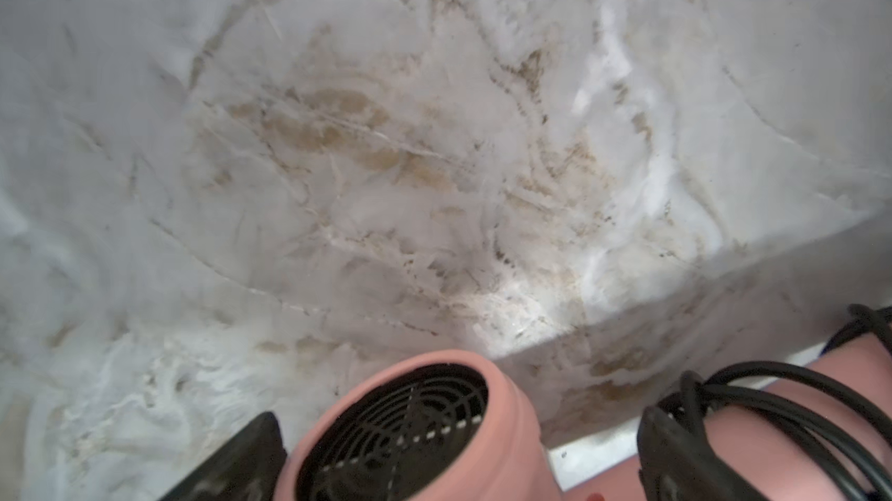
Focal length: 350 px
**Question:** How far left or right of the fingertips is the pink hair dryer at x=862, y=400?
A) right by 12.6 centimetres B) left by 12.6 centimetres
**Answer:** A

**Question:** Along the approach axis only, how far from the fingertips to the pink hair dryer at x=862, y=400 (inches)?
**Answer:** 0.5 inches

